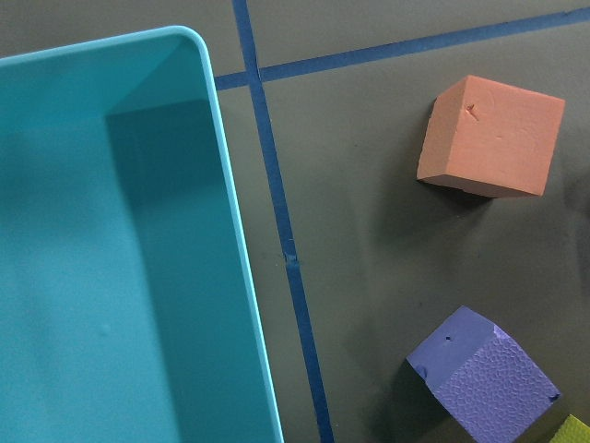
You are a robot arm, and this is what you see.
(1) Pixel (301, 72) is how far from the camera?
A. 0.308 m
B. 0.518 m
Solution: A
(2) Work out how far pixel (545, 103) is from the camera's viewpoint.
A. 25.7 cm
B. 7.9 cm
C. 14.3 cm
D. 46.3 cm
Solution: A
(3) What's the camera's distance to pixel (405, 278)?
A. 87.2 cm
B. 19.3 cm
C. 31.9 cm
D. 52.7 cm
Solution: C
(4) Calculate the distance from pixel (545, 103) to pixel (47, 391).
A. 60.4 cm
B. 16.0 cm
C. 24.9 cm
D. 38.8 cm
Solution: D
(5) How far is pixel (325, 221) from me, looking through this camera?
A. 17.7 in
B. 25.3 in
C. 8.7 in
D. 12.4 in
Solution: D
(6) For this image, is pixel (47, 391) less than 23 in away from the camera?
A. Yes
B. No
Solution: A
